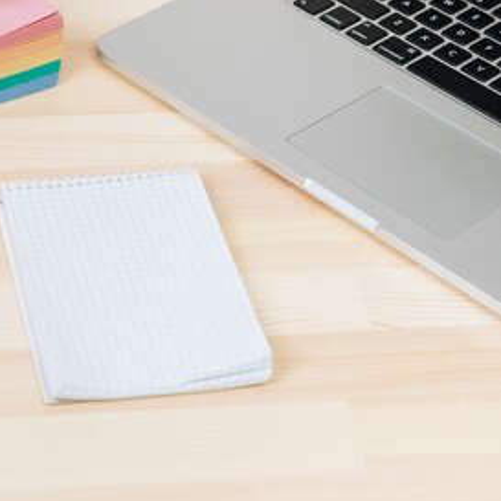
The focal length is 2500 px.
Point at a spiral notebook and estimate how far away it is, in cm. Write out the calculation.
Pixel: (129, 287)
Edge pixels: (0, 191), (261, 382)
Size in pixels = sqrt((261 - 0)^2 + (382 - 191)^2) = 323 px
Physical size ≈ 15.7 cm
Distance = focal length * physical size / size in pixels = 2500 * 15.7 / 323 = 121.5 cm
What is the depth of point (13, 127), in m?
1.323
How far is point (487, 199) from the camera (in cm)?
126.9
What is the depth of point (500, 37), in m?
1.383
